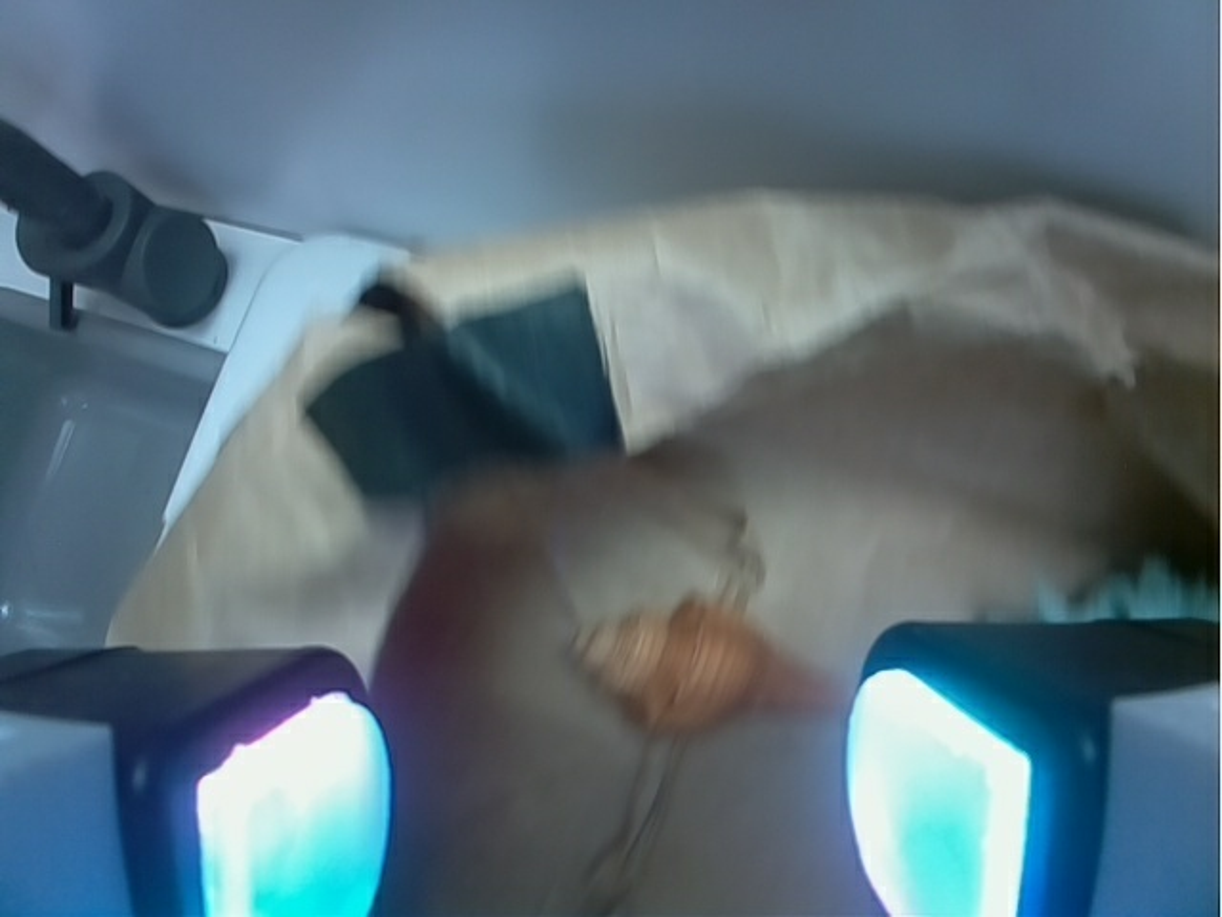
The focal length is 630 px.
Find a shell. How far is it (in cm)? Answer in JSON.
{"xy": [694, 667], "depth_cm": 14.8}
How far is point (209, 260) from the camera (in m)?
0.218
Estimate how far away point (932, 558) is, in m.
0.172
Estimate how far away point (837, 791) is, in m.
0.166
